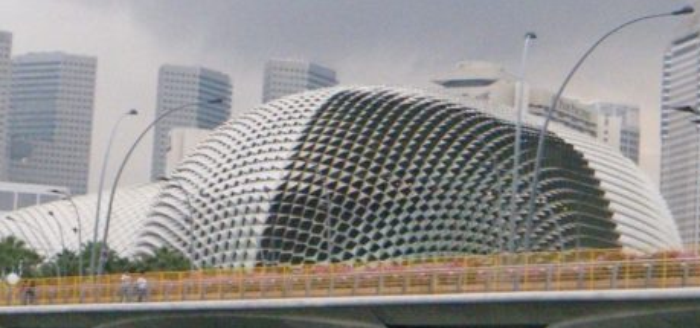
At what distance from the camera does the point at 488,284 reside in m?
47.9

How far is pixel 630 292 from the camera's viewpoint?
4252cm

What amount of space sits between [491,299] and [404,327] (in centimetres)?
570

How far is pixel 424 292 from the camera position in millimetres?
49715

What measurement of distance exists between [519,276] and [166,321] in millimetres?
16576

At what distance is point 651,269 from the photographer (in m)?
42.8

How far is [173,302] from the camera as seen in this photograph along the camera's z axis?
5796 cm

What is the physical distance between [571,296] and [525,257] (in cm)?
332

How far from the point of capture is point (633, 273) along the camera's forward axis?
143 feet

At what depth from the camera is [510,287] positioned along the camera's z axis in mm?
46870

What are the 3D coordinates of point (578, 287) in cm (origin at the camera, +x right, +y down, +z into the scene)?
(567, 306, 4463)

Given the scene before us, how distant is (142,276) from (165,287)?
12.3 ft

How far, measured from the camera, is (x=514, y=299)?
4656cm

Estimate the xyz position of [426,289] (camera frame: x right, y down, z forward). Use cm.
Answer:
(210, 345, 4971)

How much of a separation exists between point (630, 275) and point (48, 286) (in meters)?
30.3

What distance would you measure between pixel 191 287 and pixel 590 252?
1561 centimetres

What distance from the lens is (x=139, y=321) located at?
60824 millimetres

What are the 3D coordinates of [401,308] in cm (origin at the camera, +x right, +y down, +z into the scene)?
(145, 405, 5041)
